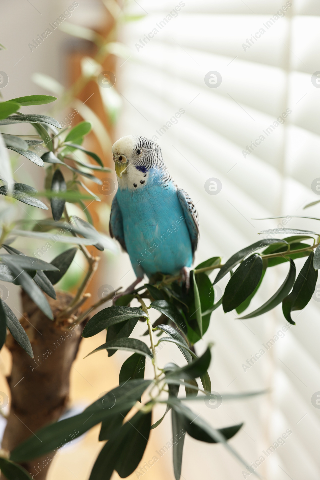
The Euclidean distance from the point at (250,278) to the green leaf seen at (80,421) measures 152 millimetres.
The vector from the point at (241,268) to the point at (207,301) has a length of 54 millimetres.
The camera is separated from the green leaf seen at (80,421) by 288 millimetres.
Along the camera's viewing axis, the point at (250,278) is 373 millimetres out.
